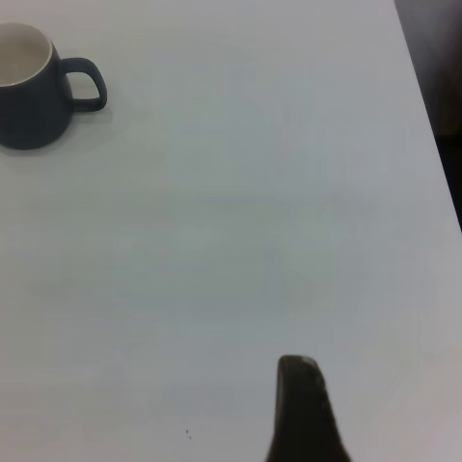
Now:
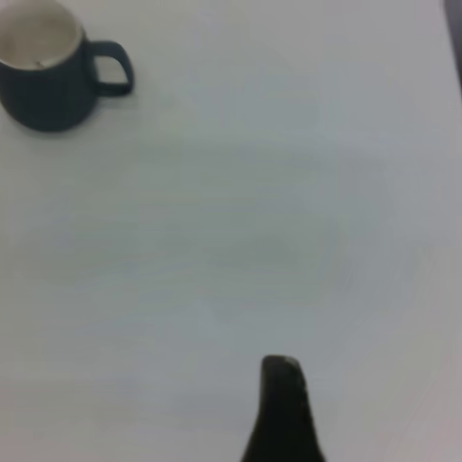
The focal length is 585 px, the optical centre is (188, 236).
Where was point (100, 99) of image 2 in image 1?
[74, 115]
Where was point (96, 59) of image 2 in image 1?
[68, 76]
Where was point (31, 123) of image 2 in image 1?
[8, 141]
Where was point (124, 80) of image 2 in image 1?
[97, 96]
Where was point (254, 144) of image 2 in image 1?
[225, 149]
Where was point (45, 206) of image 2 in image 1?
[26, 220]
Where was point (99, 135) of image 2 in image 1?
[75, 149]
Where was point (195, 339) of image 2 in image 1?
[179, 336]
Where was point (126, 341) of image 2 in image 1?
[112, 344]
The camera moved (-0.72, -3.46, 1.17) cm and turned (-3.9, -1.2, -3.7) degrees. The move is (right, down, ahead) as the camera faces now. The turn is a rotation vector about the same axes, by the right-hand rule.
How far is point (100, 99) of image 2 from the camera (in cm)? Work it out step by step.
Same point in image 1: (74, 115)
Lens distortion: small
Corrected for the turn = (74, 115) rotated by (3.9, 1.2, 3.7) degrees = (94, 67)
Disparity in y = 67 - 99 = -32 px
Pixels from centre = 67 - 236 = -169 px
Depth = (focal length * move down - pixels from centre * move ahead) / disparity = (585 * (-3.46) - (-169) * 1.17) / (-32) = (-2024.1 - (-197.73)) / (-32) = -1826.37 / (-32) = 57.1 cm
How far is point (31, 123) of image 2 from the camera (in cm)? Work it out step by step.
Same point in image 1: (8, 141)
Lens distortion: small
Corrected for the turn = (8, 141) rotated by (3.9, 1.2, 3.7) degrees = (27, 89)
Disparity in y = 89 - 123 = -34 px
Pixels from centre = 89 - 236 = -147 px
Depth = (focal length * move down - pixels from centre * move ahead) / disparity = (585 * (-3.46) - (-147) * 1.17) / (-34) = (-2024.1 - (-171.99)) / (-34) = -1852.11 / (-34) = 54.5 cm
